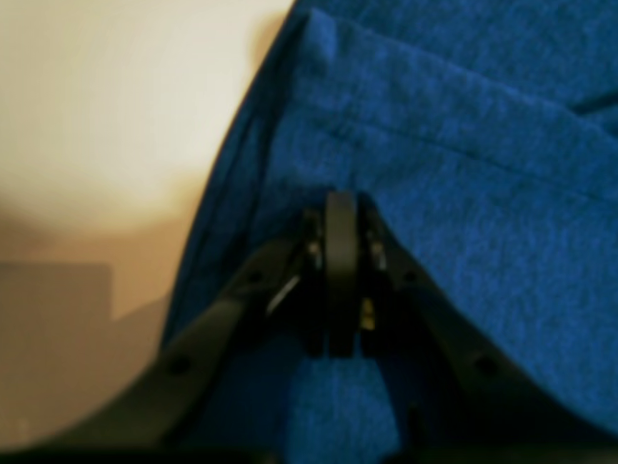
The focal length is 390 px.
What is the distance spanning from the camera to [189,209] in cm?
12.3

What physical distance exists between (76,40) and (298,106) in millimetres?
68

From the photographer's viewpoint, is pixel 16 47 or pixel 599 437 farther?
pixel 16 47

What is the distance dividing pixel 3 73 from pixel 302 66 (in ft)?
0.289

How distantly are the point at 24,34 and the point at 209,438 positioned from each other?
0.426 feet

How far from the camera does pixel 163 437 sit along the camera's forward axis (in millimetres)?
51

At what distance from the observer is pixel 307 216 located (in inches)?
4.31

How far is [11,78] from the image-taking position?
12.0 centimetres

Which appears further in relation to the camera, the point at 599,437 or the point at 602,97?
the point at 602,97

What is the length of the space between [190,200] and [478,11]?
123 mm

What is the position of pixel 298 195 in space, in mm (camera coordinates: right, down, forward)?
(-3, -12, 129)

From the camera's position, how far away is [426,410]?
0.071 meters

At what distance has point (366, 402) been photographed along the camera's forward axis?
0.128m

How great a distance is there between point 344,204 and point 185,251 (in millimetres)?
51

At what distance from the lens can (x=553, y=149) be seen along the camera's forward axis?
133mm

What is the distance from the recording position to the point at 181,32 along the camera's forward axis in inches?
4.78

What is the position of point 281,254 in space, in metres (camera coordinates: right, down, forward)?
(-0.006, 0.006, 0.095)

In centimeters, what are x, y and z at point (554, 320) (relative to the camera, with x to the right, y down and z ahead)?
(9.4, 3.4, 14.2)

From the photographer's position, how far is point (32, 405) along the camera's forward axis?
11.8 cm

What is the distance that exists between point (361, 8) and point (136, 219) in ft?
0.335
